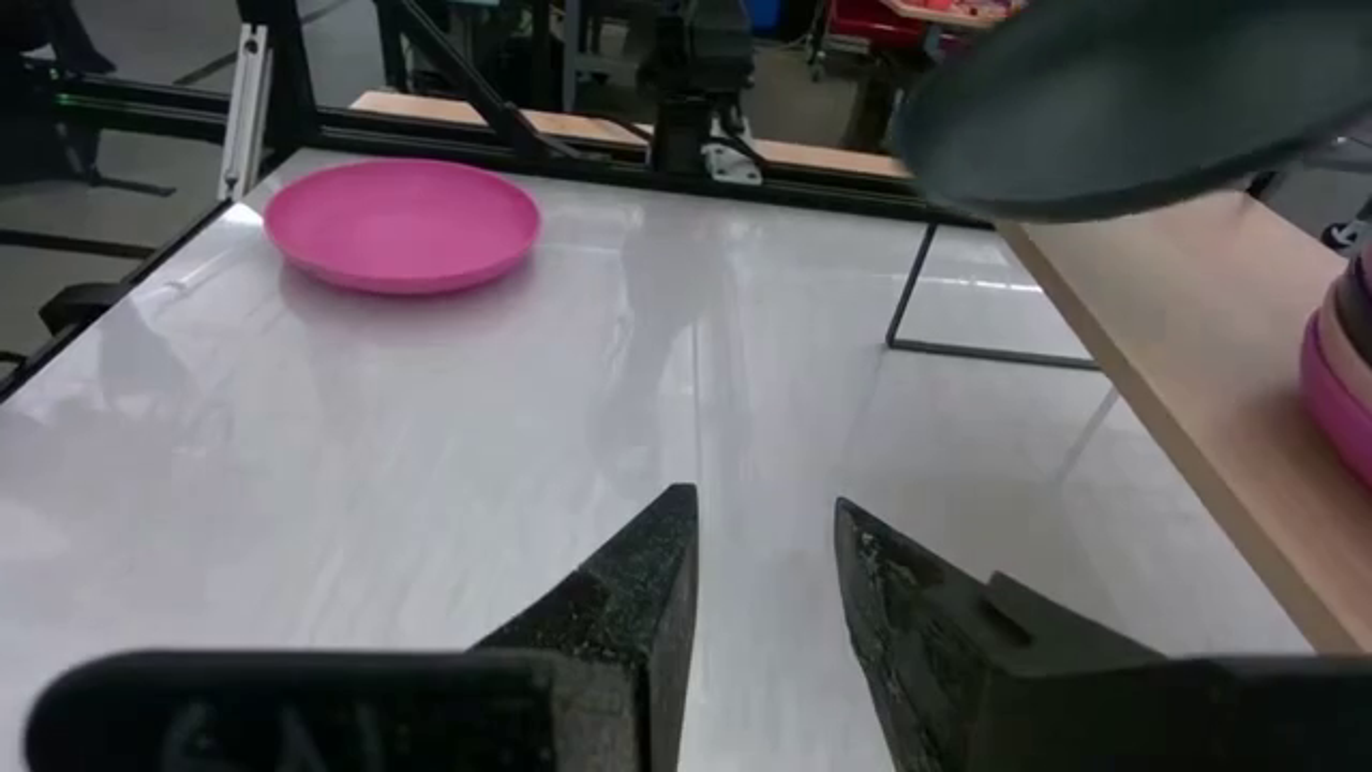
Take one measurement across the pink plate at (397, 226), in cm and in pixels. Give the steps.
Actual size ≈ 18.7 cm
Edges: (266, 226), (539, 226)
Size in pixels = 539 − 266 = 273 px
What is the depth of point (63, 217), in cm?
191.6
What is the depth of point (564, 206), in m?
0.61
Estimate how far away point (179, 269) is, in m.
0.47
